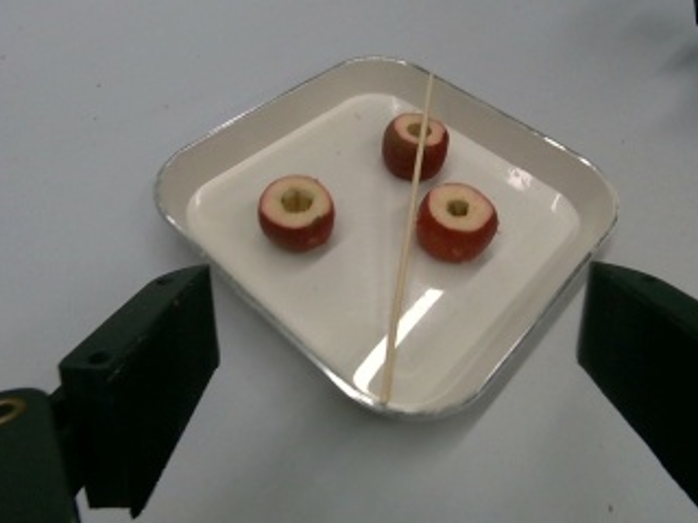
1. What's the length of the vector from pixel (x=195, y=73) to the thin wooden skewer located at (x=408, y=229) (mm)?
Approximately 158 mm.
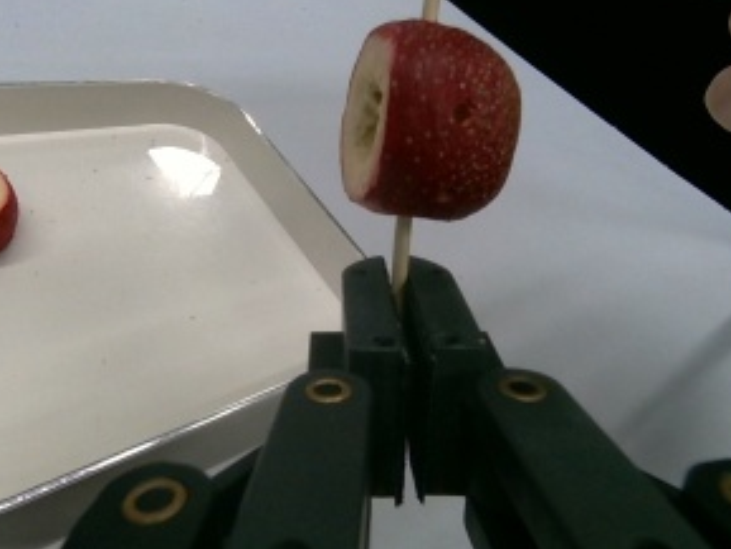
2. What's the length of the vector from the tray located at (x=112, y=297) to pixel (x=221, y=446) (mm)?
Approximately 58 mm.
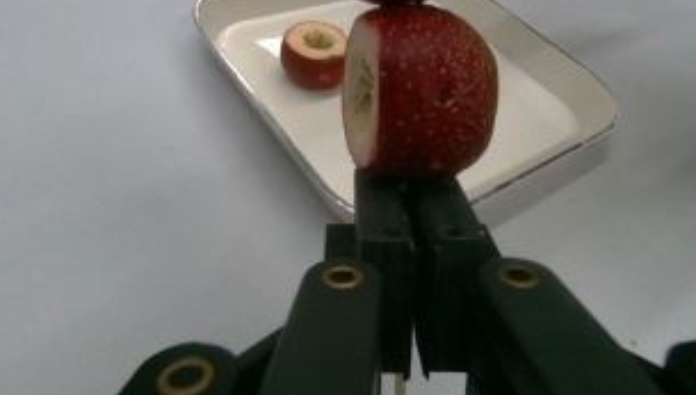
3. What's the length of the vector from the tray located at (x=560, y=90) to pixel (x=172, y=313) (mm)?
Approximately 197 mm.
